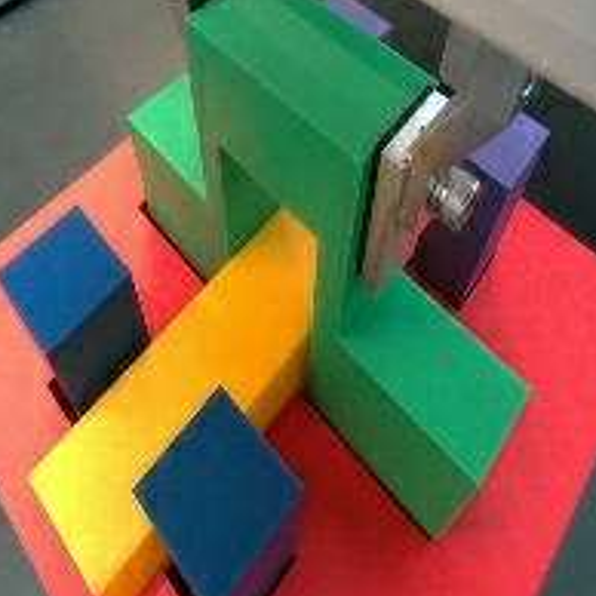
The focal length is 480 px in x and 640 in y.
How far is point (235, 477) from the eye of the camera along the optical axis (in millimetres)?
118

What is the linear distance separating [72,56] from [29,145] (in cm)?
7.4

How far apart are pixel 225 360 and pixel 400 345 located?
2.26 inches

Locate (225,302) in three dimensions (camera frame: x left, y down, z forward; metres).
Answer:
(0.026, 0.001, 0.171)

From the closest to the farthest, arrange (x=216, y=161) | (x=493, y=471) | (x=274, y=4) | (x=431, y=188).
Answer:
(x=431, y=188) → (x=274, y=4) → (x=216, y=161) → (x=493, y=471)

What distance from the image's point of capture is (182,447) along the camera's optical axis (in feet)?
0.396

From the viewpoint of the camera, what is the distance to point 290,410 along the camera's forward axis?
18.6 centimetres

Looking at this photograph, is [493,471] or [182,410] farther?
[493,471]

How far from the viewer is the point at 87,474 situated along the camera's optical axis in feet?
0.471

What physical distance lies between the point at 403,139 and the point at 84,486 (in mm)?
118

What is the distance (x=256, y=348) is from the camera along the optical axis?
16.4 cm

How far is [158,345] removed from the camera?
16.3 centimetres

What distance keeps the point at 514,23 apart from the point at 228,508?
95mm

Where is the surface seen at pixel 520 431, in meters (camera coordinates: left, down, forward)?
(-0.084, 0.038, 0.187)

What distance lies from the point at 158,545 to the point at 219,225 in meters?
0.084

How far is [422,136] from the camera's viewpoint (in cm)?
10.4

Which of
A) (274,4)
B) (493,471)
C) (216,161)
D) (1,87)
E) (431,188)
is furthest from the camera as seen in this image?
(1,87)

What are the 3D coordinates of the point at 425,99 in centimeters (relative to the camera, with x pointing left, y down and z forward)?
(-3.1, -3.6, 11.7)

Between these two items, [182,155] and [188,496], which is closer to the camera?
[188,496]

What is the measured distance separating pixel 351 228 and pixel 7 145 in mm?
291

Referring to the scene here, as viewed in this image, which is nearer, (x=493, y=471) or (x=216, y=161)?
(x=216, y=161)

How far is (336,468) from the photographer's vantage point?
177 millimetres

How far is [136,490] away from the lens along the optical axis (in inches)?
4.58
